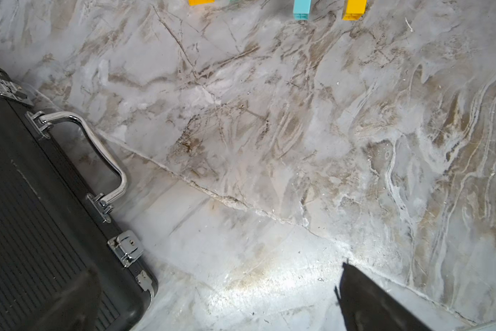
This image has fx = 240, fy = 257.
Operator: To get my fingers lined up with the metal handle, which way and how far do I move sideways, in centimetres? Reply in plain English.
Robot: 18.5 centimeters left, approximately.
Operator: How far ahead along the tool axis is the metal handle from the TCP, in centimetres? Reply in plain English.
Robot: Around 17.7 centimeters to go.
